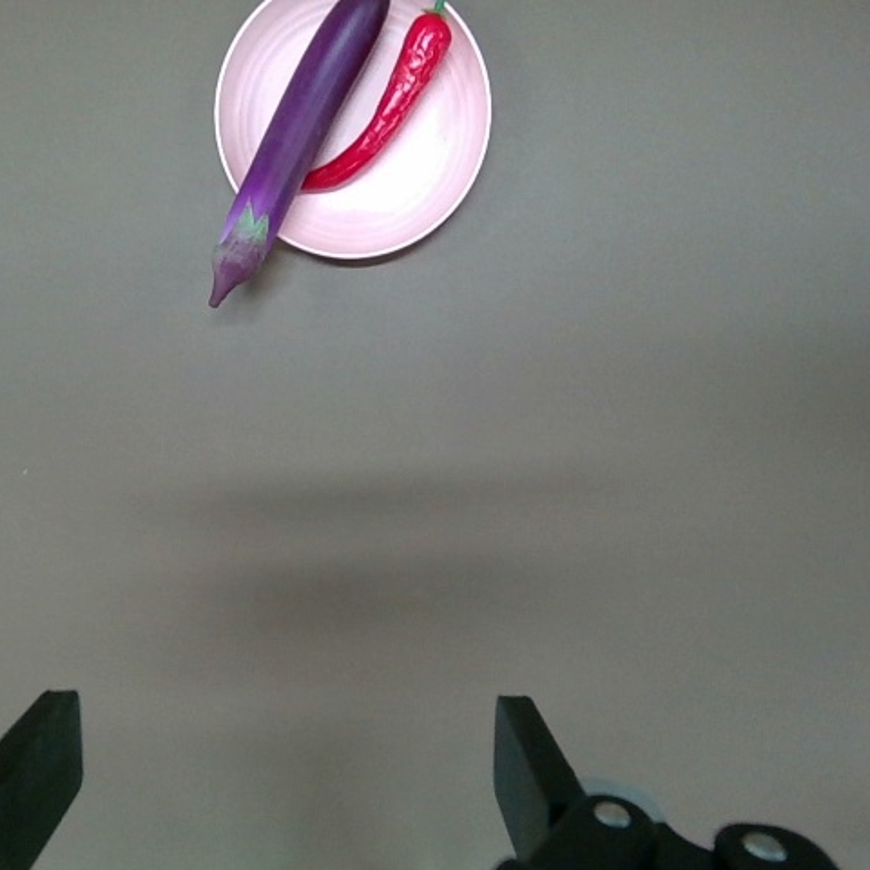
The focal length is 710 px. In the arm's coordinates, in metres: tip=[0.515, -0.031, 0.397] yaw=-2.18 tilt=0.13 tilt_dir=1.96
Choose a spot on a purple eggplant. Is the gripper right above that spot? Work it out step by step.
Purple eggplant: at (343, 40)
Going straight down, the gripper lands at: (358, 420)
Gap right in the image ≈ -0.003 m
Gap up in the image ≈ 0.265 m
Image right, in the arm's axes = (cos(yaw), sin(yaw)) = (cos(-2.18), sin(-2.18)) = (-0.572, -0.820)
Image up, in the arm's axes = (-sin(yaw), cos(yaw)) = (0.820, -0.572)
Move = gap right · image right + gap up · image up = -0.003 · (-0.572, -0.820) + 0.265 · (0.820, -0.572) = (0.219, -0.149) m
Target = tip + move = (0.515, -0.031) + (0.219, -0.149) = (0.734, -0.180) m
Distance to move = √(0.219² + (-0.149)²) = 0.265 m
Lined up (within 0.02 m)? 0.265 ≥ 0.02, so no
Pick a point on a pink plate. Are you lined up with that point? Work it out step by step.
Pink plate: at (412, 189)
Going straight down, the gripper lands at: (358, 420)
Gap right in the image ≈ 0.044 m
Gap up in the image ≈ 0.173 m
Image right, in the arm's axes = (cos(yaw), sin(yaw)) = (cos(-2.18), sin(-2.18)) = (-0.572, -0.820)
Image up, in the arm's axes = (-sin(yaw), cos(yaw)) = (0.820, -0.572)
Move = gap right · image right + gap up · image up = 0.044 · (-0.572, -0.820) + 0.173 · (0.820, -0.572) = (0.117, -0.135) m
Target = tip + move = (0.515, -0.031) + (0.117, -0.135) = (0.632, -0.166) m
Distance to move = √(0.117² + (-0.135)²) = 0.179 m
Lined up (within 0.02 m)? 0.179 ≥ 0.02, so no
